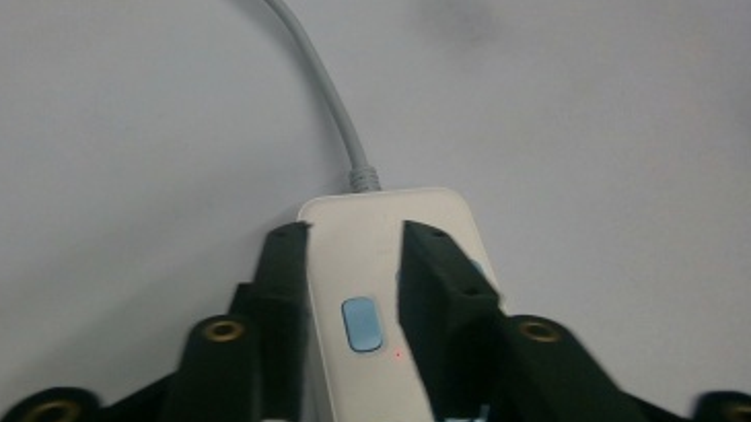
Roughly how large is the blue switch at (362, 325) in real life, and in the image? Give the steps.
Actual size ≈ 1.8 cm
Edge pixels: (356, 297), (368, 351)
Size in pixels = √((368 - 356)² + (351 - 297)²) = 55 px
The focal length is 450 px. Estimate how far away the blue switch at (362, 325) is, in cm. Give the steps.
Distance = focal length · actual size / size in pixels = 450 · 1.8 / 55 = 14.7 cm
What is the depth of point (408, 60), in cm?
25.0
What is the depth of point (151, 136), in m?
0.202
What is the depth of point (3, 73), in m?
0.205
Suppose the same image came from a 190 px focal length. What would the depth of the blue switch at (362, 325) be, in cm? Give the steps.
Distance = focal length · actual size / size in pixels = 190 · 1.8 / 55 = 6.2 cm
